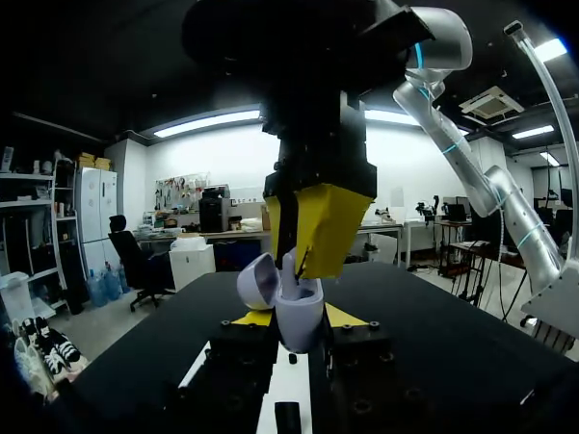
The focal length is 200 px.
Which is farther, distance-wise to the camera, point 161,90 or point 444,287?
point 161,90

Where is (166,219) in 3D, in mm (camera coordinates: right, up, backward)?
(-2147, -20, -3074)

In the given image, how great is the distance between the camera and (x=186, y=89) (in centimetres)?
256.3

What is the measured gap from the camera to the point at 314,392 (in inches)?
6.45

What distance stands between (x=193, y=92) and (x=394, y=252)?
3.961m

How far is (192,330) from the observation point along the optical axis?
0.306 metres

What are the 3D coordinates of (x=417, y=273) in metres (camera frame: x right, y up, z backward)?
(1.839, -0.803, -2.428)

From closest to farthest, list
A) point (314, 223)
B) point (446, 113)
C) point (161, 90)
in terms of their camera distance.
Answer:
point (314, 223) < point (161, 90) < point (446, 113)

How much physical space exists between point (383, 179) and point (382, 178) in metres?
0.023

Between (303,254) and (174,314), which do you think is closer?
(303,254)

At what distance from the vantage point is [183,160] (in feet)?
10.431

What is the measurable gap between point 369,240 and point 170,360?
10.645 ft

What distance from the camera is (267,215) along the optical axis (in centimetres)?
249.6

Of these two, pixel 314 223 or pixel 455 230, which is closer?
pixel 314 223

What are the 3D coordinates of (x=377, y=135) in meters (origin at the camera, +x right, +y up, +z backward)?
(1.512, 1.468, -3.141)

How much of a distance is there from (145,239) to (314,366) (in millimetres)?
3200

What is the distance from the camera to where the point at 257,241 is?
2.973 metres

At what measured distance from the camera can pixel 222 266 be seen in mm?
2681

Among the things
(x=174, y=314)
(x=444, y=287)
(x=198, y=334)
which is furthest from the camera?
(x=444, y=287)

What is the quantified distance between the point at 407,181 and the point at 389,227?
146.1cm

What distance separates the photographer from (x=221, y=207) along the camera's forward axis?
2.662m

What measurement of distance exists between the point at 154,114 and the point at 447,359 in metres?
4.160

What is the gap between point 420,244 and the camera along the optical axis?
309.4 centimetres
